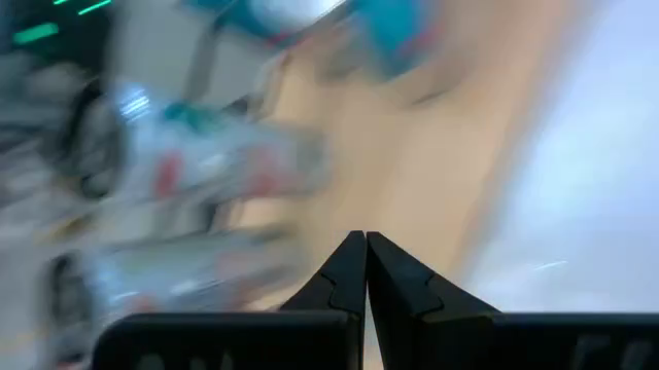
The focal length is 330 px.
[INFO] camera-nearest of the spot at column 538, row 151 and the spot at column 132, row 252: the spot at column 132, row 252
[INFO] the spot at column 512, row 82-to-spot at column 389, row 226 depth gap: 3.6 cm
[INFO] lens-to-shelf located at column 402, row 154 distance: 24.1 cm
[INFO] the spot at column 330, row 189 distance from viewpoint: 27.1 cm
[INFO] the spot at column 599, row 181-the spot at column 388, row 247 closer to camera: the spot at column 388, row 247
